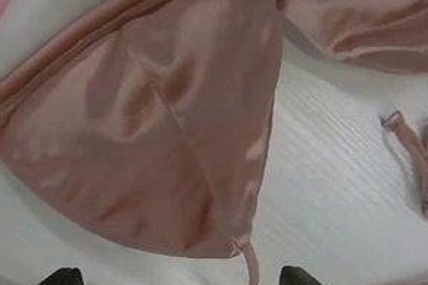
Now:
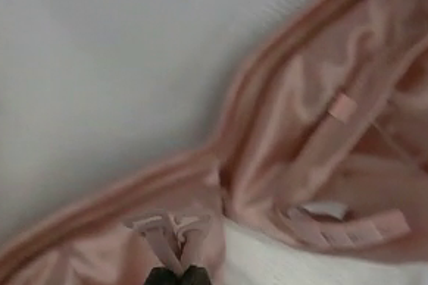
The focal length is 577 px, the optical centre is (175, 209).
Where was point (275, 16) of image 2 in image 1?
out of view
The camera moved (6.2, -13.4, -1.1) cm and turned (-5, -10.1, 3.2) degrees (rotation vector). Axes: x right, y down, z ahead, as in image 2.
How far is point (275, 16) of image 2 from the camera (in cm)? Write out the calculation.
In image 1: out of view, so can't triangulate
Estimated depth ~ 27.4 cm
